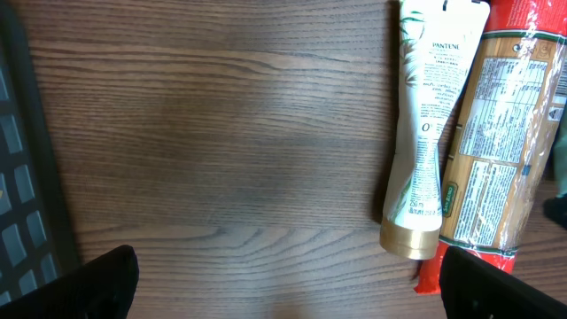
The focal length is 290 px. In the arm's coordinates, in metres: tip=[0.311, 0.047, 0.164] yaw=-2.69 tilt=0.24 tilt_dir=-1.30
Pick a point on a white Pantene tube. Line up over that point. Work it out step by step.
White Pantene tube: pixel (441, 23)
Where the gripper would land: (275, 156)
Offset right in the picture ~ 0.127 m
Offset up in the picture ~ 0.109 m
Picture right, in the arm's axes = (cos(yaw), sin(yaw)) = (cos(-2.69), sin(-2.69)) = (-0.900, -0.436)
Picture up, in the arm's axes = (-sin(yaw), cos(yaw)) = (0.436, -0.900)
Move = offset right * picture right + offset up * picture up = 0.127 * (-0.900, -0.436) + 0.109 * (0.436, -0.900) = (-0.067, -0.153) m
Goal = tip + move = (0.311, 0.047) + (-0.067, -0.153) = (0.244, -0.106) m
Distance to move = sqrt((-0.067)**2 + (-0.153)**2) = 0.167 m
Lined up already (within 0.02 m)? 0.167 >= 0.02, so no
